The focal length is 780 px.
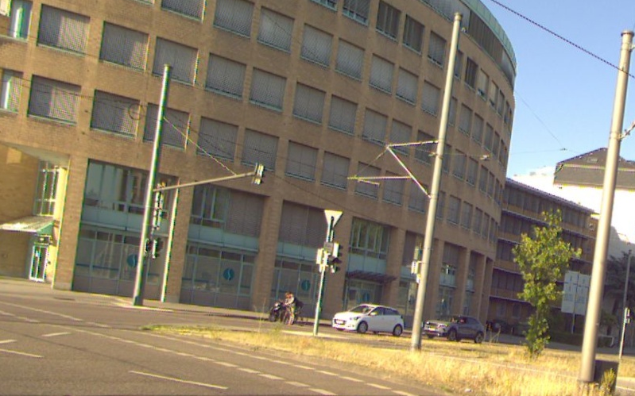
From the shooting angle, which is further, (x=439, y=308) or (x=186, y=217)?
(x=439, y=308)

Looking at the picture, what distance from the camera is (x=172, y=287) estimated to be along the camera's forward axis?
45897mm

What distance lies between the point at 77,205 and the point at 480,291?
3719 centimetres

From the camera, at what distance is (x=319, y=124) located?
2011 inches

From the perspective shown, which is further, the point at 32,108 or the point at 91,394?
the point at 32,108

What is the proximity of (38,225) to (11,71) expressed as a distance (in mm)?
10060

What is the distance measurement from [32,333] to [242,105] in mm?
32695

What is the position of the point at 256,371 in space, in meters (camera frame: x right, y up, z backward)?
(-1.03, -2.87, -13.66)

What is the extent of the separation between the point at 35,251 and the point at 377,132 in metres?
23.0

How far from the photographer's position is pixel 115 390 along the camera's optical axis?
992 centimetres

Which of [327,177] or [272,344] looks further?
[327,177]

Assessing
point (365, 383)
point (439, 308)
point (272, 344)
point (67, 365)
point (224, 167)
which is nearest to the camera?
point (67, 365)

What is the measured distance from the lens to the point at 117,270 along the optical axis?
45.6m

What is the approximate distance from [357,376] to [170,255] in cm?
3226

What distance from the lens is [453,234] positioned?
203 ft

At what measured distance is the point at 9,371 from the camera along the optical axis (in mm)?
10483

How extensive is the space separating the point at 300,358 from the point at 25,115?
103 ft

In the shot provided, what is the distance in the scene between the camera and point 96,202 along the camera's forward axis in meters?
48.5

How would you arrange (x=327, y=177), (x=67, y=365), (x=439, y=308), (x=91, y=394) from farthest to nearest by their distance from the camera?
(x=439, y=308), (x=327, y=177), (x=67, y=365), (x=91, y=394)

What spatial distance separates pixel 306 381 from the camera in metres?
13.0

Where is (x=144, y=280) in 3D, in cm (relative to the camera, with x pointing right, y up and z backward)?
(-838, -405, -4095)

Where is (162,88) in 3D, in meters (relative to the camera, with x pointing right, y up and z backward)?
(-8.14, 5.59, -46.35)

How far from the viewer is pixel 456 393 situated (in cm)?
1350
